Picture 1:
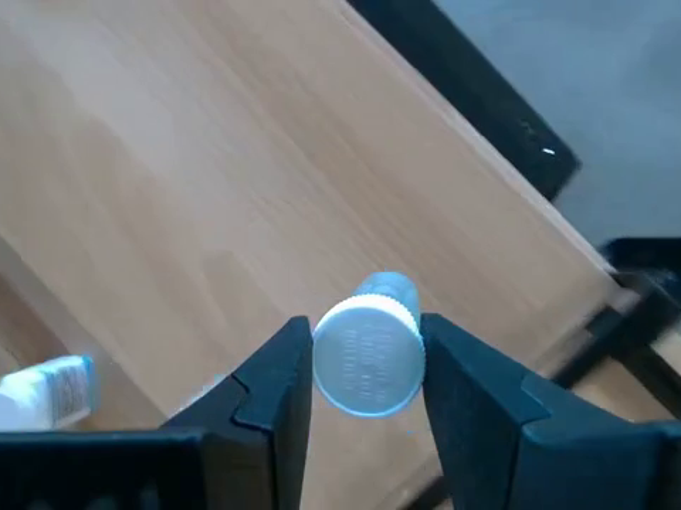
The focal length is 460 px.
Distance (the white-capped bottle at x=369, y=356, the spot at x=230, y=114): 16.0 cm
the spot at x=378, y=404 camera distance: 9.9 cm
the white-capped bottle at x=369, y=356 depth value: 9.9 cm
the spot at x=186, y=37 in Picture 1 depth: 21.9 cm
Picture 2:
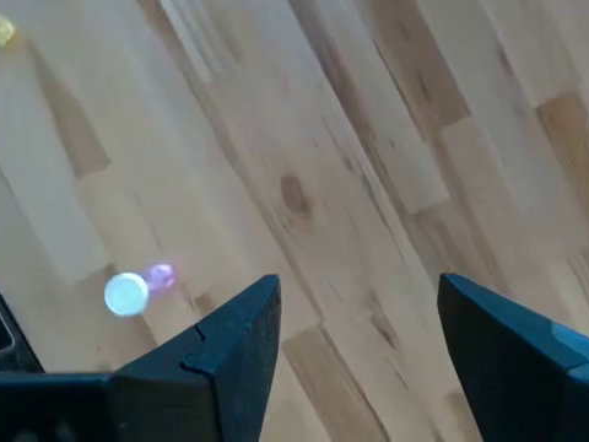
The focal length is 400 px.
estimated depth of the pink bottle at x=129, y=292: 26.6 cm
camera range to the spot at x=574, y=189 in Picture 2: 29.6 cm
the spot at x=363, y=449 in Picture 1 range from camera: 21.4 cm
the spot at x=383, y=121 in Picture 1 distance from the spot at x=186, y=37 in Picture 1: 10.4 cm
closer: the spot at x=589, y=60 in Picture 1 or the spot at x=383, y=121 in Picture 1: the spot at x=383, y=121 in Picture 1
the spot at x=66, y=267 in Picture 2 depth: 33.2 cm
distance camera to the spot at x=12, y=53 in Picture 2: 32.5 cm
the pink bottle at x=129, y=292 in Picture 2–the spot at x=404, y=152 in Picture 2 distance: 22.0 cm
